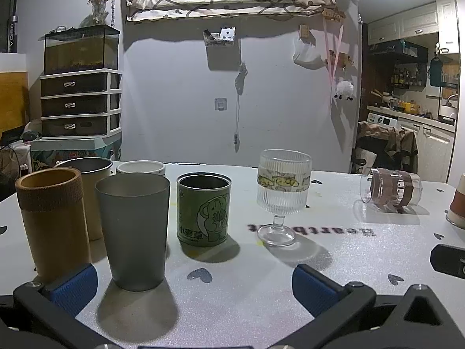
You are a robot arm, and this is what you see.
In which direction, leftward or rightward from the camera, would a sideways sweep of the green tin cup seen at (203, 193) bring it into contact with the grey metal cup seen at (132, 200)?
leftward

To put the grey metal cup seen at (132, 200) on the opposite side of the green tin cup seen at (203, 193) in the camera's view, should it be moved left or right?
right

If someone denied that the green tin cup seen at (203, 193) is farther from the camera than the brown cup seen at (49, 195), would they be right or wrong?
wrong

